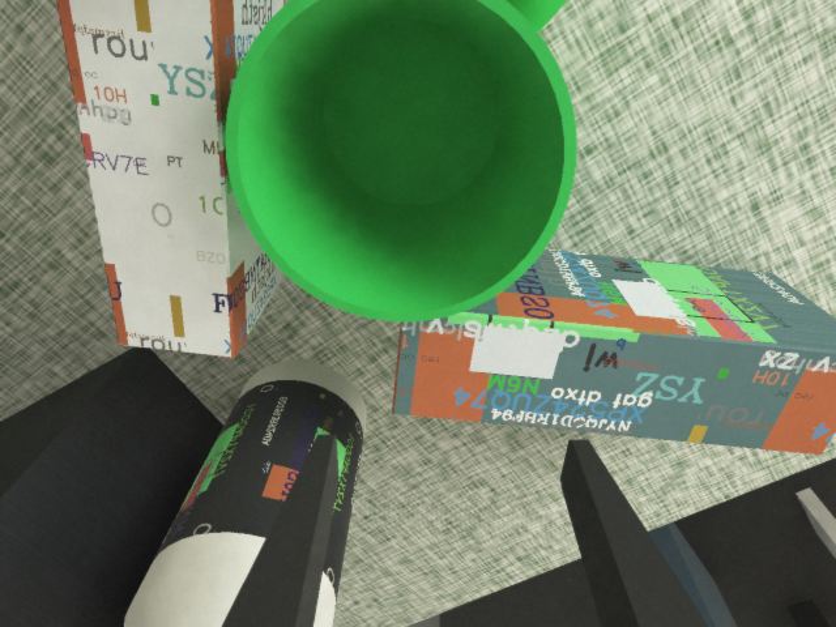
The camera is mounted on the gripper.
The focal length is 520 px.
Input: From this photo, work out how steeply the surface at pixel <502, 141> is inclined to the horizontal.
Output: 82°
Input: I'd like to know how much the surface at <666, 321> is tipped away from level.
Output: 90°
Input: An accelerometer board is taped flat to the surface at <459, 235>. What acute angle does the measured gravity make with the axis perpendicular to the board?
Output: 85°
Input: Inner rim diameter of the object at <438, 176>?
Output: 0.07 meters
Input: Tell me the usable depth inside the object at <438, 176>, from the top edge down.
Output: 0.07 meters
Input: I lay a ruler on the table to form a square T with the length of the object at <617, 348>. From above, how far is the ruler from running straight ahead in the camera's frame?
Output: 6°
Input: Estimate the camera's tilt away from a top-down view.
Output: 29°
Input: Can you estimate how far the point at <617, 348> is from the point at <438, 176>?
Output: 0.08 meters
